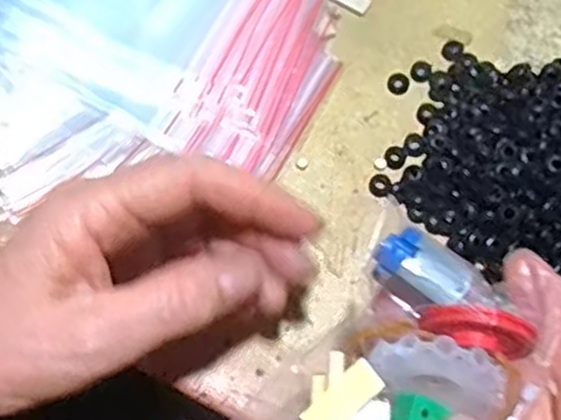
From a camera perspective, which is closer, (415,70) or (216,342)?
(216,342)

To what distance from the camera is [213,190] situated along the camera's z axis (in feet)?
0.793

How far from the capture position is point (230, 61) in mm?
334

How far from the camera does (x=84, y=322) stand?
0.755 feet

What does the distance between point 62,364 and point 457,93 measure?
0.711 ft

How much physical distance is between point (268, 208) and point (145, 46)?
0.134 m

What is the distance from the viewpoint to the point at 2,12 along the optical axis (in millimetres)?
336

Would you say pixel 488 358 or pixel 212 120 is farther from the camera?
pixel 212 120

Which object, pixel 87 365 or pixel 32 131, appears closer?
pixel 87 365

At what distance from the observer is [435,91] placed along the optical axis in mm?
352

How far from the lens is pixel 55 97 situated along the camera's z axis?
33.0cm

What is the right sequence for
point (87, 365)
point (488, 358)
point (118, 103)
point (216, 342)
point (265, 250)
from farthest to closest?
point (118, 103)
point (216, 342)
point (265, 250)
point (87, 365)
point (488, 358)

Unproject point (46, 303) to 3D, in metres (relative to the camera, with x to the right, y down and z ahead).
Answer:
(-0.074, 0.030, 0.229)

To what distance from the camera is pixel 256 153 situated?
331 millimetres

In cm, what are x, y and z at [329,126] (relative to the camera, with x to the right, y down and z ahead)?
(2.2, -3.8, 34.3)

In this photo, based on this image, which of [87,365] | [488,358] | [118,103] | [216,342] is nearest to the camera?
[488,358]

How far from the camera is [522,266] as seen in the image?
231 mm

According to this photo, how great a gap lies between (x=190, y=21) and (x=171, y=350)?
0.153 metres

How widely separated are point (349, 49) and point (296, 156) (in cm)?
6.1

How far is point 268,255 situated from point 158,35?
0.139 metres

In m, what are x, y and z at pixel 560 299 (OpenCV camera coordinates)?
(0.085, 0.028, 0.228)

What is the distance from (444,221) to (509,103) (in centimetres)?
6.1

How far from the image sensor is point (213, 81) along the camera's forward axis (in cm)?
33.2
